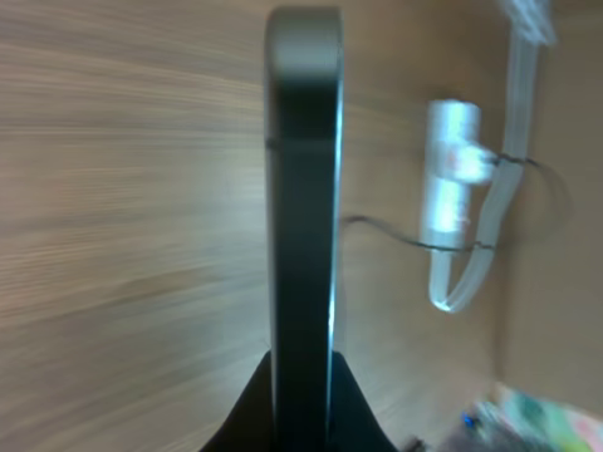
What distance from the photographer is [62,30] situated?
0.743 feet

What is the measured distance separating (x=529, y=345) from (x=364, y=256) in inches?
24.79

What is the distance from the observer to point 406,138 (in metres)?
0.493

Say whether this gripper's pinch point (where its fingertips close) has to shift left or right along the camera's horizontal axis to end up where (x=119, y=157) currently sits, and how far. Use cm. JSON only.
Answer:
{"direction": "left", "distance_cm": 11.5}

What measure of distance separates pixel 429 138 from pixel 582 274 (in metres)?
0.508

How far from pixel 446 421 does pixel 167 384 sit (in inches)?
23.65

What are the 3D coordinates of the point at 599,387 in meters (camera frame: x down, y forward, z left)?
(0.320, 0.792, -0.592)

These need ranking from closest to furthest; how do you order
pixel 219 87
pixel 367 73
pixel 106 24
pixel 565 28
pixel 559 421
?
pixel 106 24 < pixel 219 87 < pixel 367 73 < pixel 565 28 < pixel 559 421

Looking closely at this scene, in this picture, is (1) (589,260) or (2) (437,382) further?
(1) (589,260)

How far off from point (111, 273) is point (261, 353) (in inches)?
6.40

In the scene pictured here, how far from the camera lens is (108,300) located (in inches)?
10.46

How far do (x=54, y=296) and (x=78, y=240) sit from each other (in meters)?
0.036

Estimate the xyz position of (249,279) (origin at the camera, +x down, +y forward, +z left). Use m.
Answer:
(0.045, 0.348, 0.044)

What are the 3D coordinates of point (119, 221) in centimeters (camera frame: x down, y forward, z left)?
(-0.3, 26.4, 11.7)

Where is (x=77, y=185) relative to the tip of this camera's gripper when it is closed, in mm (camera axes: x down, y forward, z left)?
(-58, 148, 134)

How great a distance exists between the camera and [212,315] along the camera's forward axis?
0.326 meters

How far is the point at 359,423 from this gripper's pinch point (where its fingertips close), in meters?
0.035

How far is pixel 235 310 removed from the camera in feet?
1.124

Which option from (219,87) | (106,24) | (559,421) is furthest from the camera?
(559,421)

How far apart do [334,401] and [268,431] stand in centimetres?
1.2

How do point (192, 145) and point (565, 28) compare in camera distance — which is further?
point (565, 28)

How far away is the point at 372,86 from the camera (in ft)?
1.417

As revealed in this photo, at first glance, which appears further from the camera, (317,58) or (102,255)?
(102,255)

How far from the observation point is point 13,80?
0.214 meters

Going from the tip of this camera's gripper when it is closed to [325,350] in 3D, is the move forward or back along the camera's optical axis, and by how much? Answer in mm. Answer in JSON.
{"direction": "back", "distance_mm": 37}

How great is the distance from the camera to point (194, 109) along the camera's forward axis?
29.0cm

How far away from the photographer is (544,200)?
0.821 meters
